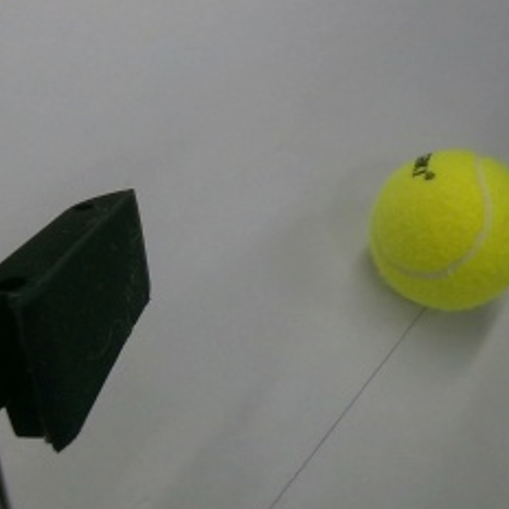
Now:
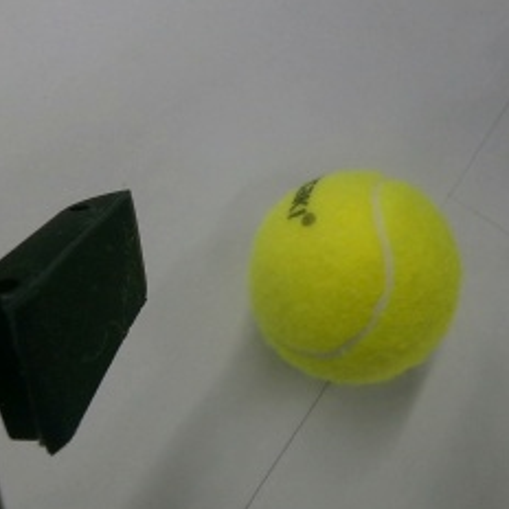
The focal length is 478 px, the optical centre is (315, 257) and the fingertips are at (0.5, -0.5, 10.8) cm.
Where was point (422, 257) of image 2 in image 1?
out of view
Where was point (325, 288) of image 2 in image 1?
[442, 222]
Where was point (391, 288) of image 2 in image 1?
[489, 226]
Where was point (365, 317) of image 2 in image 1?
[469, 244]
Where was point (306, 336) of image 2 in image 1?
[422, 258]
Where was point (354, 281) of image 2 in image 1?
[464, 218]
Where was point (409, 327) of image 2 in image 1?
[499, 257]
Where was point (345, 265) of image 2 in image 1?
[458, 206]
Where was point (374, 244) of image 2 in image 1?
[479, 194]
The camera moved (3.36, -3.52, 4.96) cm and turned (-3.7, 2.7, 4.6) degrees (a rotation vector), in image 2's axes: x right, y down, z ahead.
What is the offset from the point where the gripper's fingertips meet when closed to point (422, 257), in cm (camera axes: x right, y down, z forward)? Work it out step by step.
In image 1: out of view, so can't triangulate
Depth ≈ 12.7 cm
Right of the camera = (x - centre x) * depth / focal length = (422 - 315) * 12.7 / 478 = 2.8 cm
Down from the camera = (y - centre y) * depth / focal length = (257 - 257) * 12.7 / 478 = 0.0 cm
Offset = (right, down, depth) - fingertips = (2.8, 0.0, 12.7) - (0.5, -0.5, 10.8) = (2.3, 0.5, 1.9) cm
Between the fingers? no
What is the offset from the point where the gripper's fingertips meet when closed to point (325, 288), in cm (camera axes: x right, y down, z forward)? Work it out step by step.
In image 1: (442, 222)
Lens distortion: small
Without the rotation = (442, 222) rotated by (3.7, -2.7, -4.6) degrees = (415, 182)
Parallax in y = 182 - 288 = -106 px
Pixels from centre = 182 - 257 = -75 px
Depth = (focal length * move down - pixels from centre * move ahead) / parallax = (478 * (-3.52) - (-75) * 4.96) / (-106) = (-1682.56 - (-372)) / (-106) = -1310.56 / (-106) = 12.4 cm
Right of the camera = (x - centre x) * depth / focal length = (325 - 315) * 12.4 / 478 = 0.3 cm
Down from the camera = (y - centre y) * depth / focal length = (288 - 257) * 12.4 / 478 = 0.8 cm
Offset = (right, down, depth) - fingertips = (0.3, 0.8, 12.4) - (0.5, -0.5, 10.8) = (-0.2, 1.3, 1.6) cm
Between the fingers? maybe
